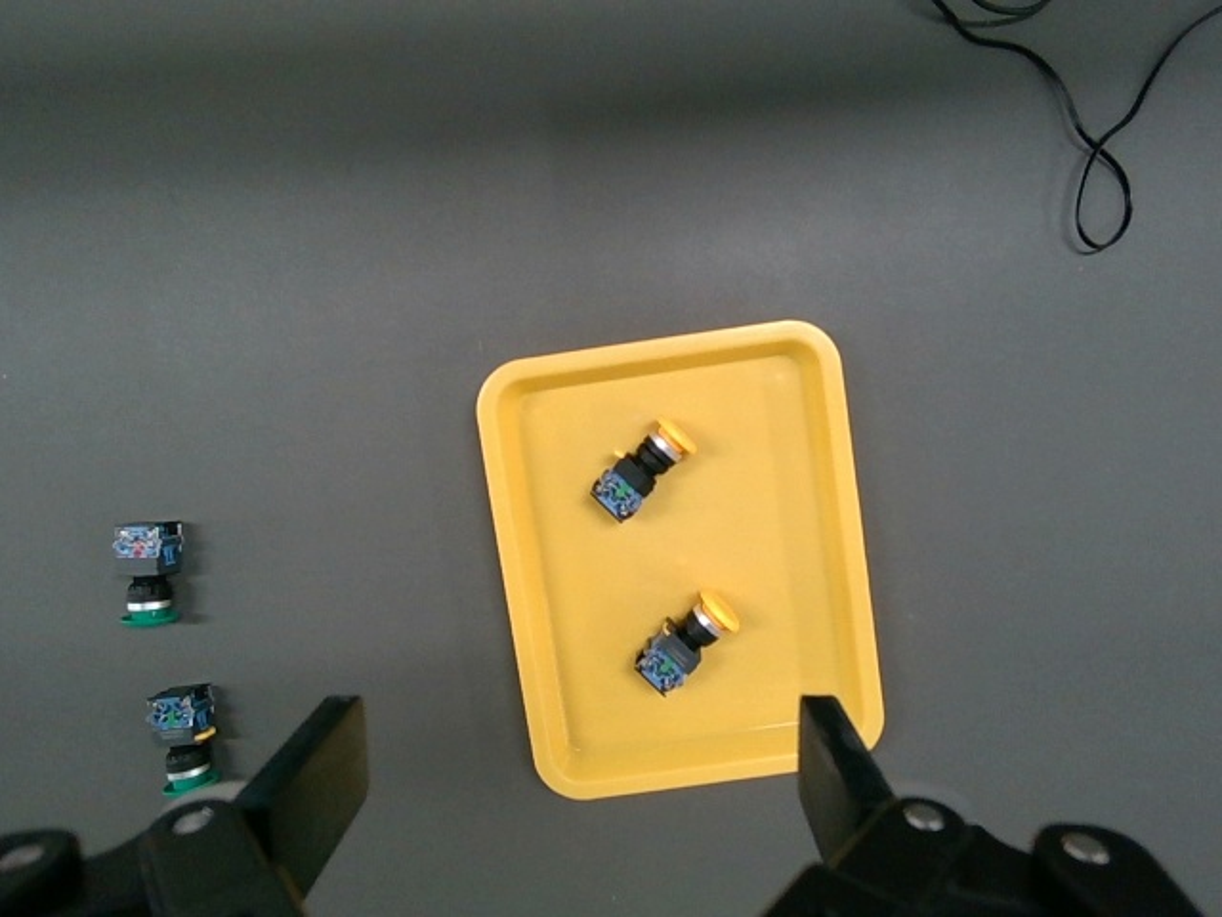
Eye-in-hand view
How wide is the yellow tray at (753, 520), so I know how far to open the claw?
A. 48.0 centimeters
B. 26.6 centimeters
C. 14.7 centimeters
B.
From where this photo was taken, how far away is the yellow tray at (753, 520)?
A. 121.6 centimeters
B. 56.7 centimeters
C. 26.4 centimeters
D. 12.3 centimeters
B.
